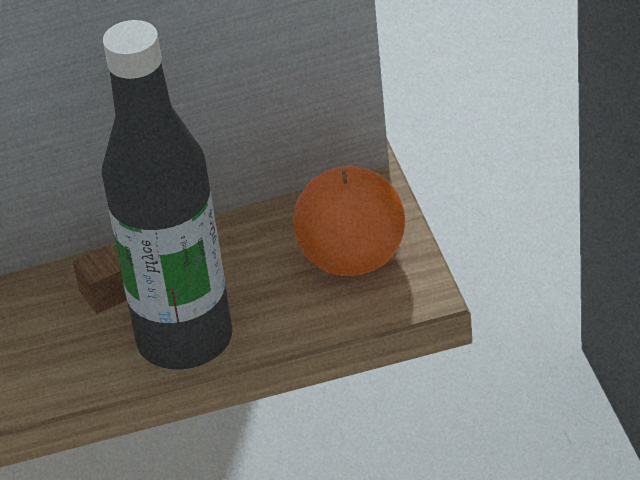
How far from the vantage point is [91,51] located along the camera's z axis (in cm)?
135.4

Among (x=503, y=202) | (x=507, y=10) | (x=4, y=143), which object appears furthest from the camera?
(x=507, y=10)

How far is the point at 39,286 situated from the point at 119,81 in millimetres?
236

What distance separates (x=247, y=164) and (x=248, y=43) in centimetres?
9.5

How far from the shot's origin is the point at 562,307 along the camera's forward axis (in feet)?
8.008

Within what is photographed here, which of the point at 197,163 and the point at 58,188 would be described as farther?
the point at 58,188

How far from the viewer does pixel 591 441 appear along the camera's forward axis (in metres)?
2.297

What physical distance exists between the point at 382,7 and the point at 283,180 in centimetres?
141.9

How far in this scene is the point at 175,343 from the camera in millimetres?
1353

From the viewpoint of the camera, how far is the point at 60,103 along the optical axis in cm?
137.2

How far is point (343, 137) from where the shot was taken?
1461 mm

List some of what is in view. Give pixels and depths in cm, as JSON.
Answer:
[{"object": "block", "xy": [100, 279], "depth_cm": 139.5}]

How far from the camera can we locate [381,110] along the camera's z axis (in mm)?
1457

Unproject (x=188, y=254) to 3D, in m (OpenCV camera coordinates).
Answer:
(-0.076, 0.008, 1.309)

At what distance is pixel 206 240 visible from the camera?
4.314 feet

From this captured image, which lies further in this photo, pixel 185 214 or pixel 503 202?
pixel 503 202

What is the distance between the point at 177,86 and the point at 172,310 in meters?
0.148

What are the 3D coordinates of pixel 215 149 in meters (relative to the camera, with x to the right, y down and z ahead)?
(-0.066, -0.057, 1.434)
